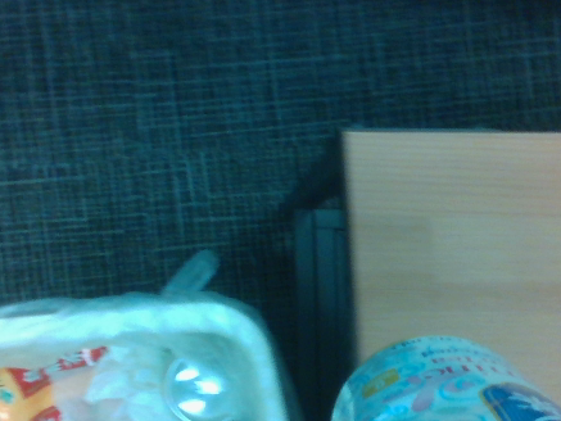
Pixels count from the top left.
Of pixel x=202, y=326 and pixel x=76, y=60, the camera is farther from pixel x=76, y=60.
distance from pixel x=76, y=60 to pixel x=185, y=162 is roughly 12.9 centimetres
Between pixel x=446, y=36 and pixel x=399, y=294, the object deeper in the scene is pixel x=446, y=36.
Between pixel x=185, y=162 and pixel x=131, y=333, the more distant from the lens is pixel x=185, y=162.
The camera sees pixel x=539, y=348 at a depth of 35.3 centimetres.
